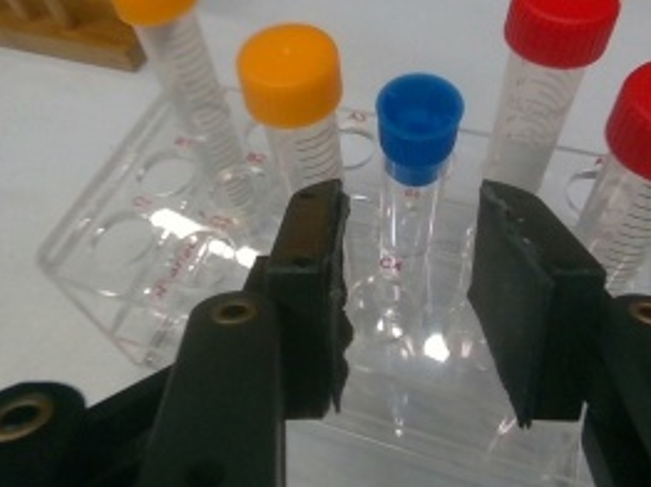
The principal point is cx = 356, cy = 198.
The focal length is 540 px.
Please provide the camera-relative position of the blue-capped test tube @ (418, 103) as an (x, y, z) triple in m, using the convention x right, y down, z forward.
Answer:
(0.012, -0.018, 0.102)
